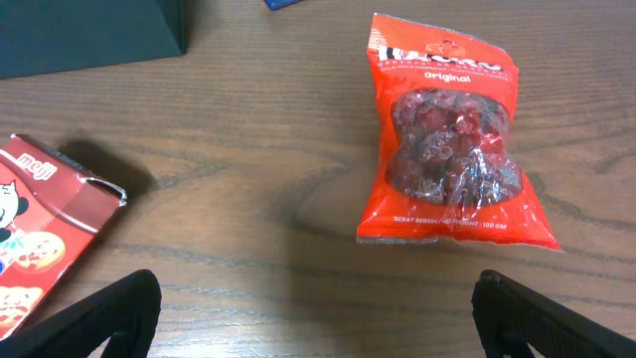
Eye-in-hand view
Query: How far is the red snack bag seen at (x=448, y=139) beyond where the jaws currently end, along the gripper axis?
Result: approximately 0.107 m
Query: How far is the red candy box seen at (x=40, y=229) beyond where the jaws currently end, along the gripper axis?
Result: approximately 0.062 m
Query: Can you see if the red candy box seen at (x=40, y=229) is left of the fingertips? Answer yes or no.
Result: yes
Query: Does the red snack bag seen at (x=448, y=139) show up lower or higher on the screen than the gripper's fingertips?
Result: higher
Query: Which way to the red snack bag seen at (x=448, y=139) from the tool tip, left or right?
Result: right
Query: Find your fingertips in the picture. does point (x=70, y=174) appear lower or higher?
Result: higher
